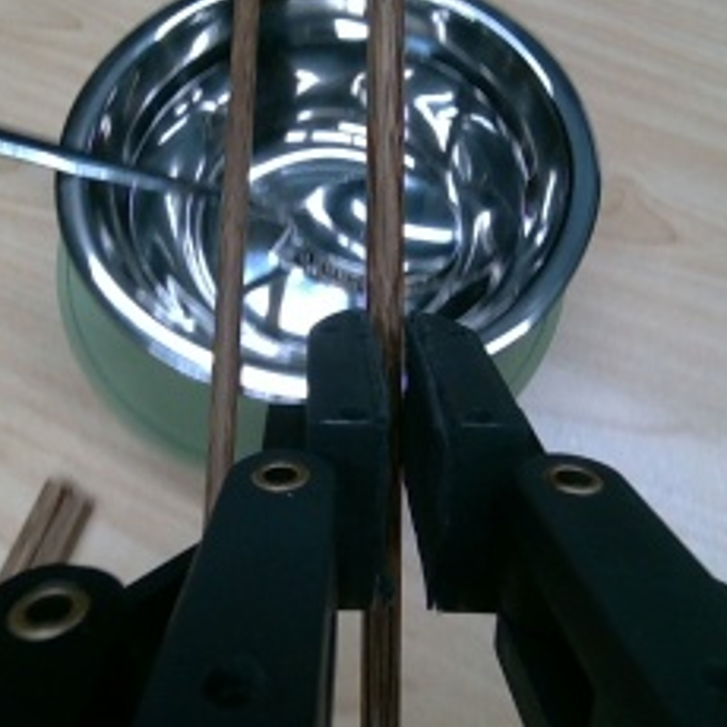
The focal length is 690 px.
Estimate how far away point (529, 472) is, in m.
0.071
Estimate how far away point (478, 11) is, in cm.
19.5
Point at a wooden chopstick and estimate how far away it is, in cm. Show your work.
Position in the image: (58, 513)
Endpoints: (22, 526), (69, 551)
Span in the image = sqrt((69 - 22)**2 + (551 - 526)**2) = 53 px
Physical span ~ 1.5 cm
Depth = focal length * physical span / span in the image = 690 * 1.5 / 53 = 19.5 cm
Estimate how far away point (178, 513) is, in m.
0.192
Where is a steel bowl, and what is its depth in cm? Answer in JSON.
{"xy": [500, 159], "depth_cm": 19.8}
